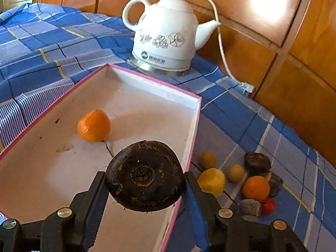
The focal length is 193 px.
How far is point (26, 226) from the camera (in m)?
0.07
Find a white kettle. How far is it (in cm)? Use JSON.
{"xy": [167, 31], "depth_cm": 36.7}
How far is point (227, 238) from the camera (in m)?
0.06
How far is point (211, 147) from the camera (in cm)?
29.4
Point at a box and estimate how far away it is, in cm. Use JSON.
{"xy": [194, 122], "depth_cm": 28.4}
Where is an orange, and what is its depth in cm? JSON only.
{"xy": [94, 125], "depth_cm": 22.4}
